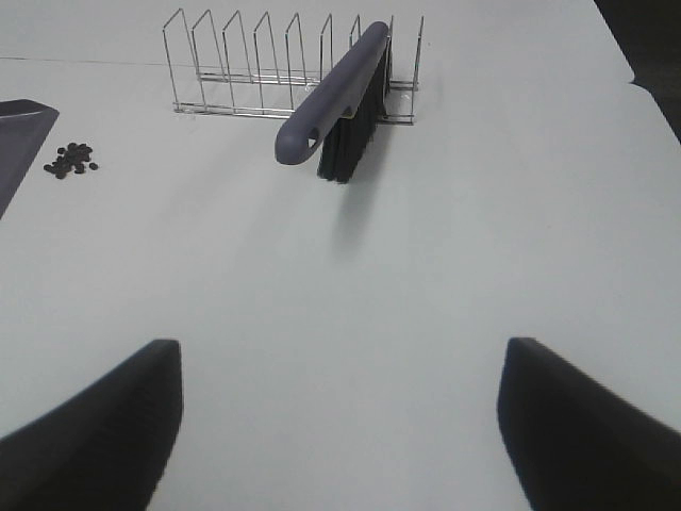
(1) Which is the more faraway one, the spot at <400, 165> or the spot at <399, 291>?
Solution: The spot at <400, 165> is the more distant one.
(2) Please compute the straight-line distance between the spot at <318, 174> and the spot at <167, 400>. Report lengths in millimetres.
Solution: Best guess: 476 millimetres.
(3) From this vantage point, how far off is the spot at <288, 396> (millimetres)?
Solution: Its depth is about 394 millimetres.
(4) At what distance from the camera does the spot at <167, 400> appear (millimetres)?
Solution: Roughly 110 millimetres.
